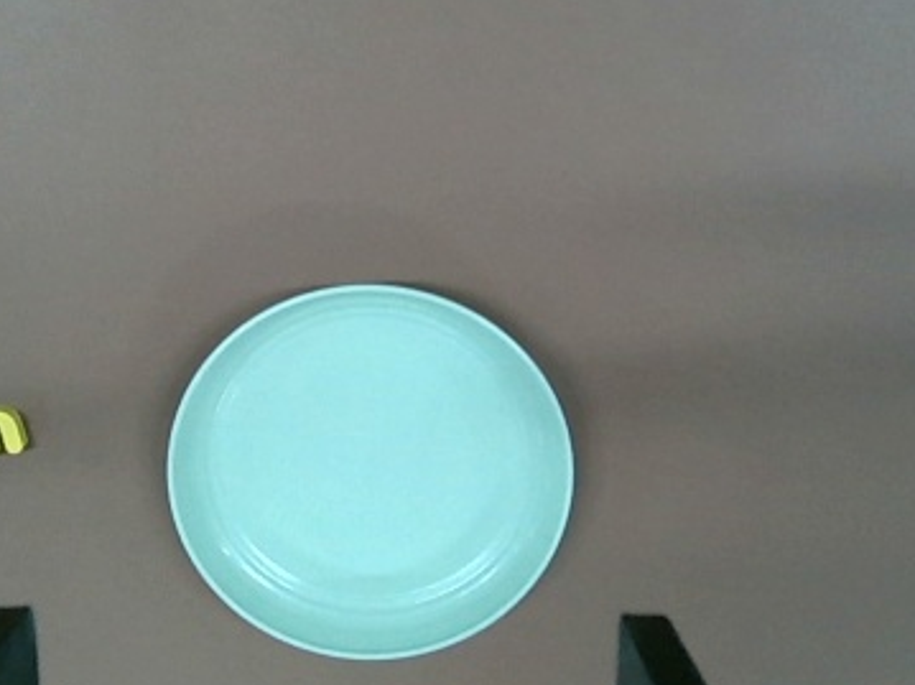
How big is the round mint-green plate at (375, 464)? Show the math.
True span: about 19.8 cm
Edge pixels: (169, 472), (572, 472)
Apparent span = 572 - 169 = 403 px
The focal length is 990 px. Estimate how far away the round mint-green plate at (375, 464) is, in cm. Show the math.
Distance = focal length * true span / apparent span = 990 * 19.8 / 403 = 48.6 cm
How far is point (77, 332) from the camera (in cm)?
49.2
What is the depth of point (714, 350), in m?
0.491
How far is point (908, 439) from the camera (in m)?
0.501
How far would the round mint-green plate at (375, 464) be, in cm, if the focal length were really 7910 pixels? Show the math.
Distance = focal length * true span / apparent span = 7910 * 19.8 / 403 = 388.6 cm
